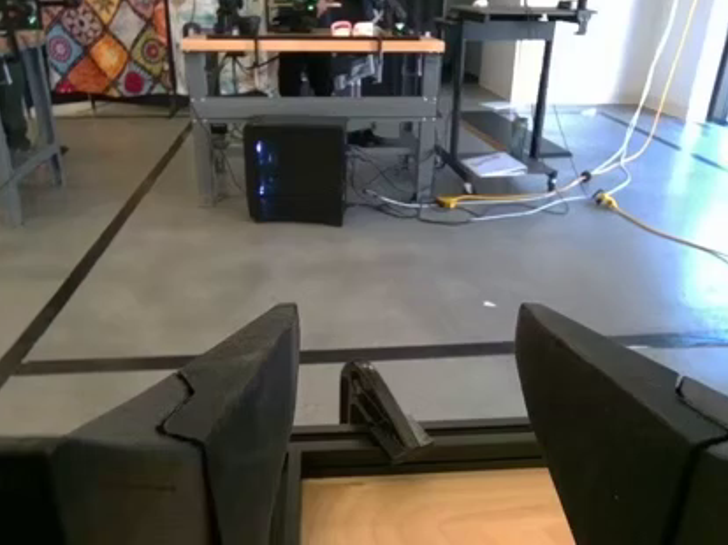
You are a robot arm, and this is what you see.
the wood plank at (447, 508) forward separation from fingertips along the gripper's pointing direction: 12.8 centimeters
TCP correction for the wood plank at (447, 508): 3.5 centimeters to the right, 17.5 centimeters down
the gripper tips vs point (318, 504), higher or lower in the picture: higher
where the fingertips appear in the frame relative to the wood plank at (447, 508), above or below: above
